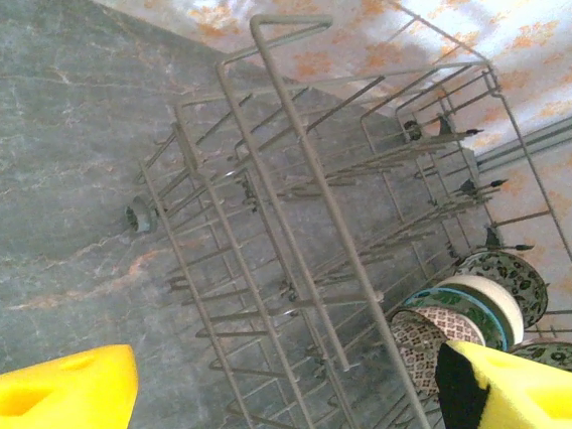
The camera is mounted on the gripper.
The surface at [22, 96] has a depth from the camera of 345 mm.
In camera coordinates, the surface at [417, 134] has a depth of 653 mm.
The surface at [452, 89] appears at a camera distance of 604 mm.
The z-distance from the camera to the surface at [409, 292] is 569 mm.
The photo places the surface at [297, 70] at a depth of 544 mm.
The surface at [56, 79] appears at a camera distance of 366 mm.
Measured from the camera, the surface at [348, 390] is 460 mm away.
